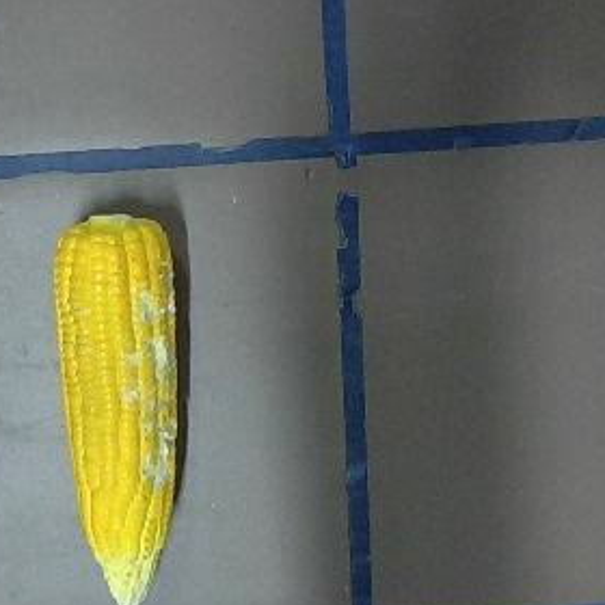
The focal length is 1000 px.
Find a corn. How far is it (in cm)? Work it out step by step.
Pixel: (113, 269)
Endpoints: (65, 415), (175, 408)
Size in pixels = √((175 − 65)² + (415 − 408)²) = 110 px
Physical size ≈ 4.7 cm
Depth = focal length × physical size ÷ size in pixels = 1000 × 4.7 ÷ 110 = 42.7 cm
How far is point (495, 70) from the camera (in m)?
0.435
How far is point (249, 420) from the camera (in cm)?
47.3
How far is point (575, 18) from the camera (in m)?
0.430
